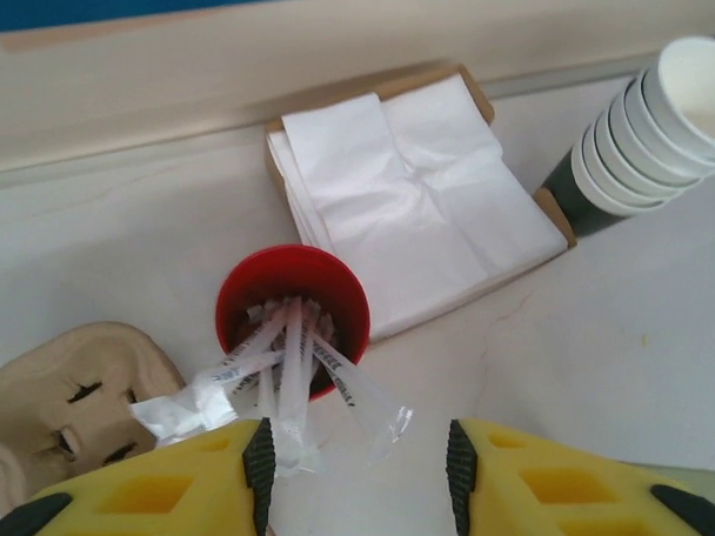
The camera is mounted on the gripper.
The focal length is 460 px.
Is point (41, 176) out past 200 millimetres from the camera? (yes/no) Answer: Yes.
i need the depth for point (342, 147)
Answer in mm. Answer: Depth: 398 millimetres.
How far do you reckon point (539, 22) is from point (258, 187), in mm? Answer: Around 329 millimetres.
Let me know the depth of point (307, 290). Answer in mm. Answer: I'd say 365 millimetres.
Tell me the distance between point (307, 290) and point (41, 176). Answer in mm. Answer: ~264 millimetres
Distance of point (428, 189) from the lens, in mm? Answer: The camera is 402 millimetres from point (428, 189).
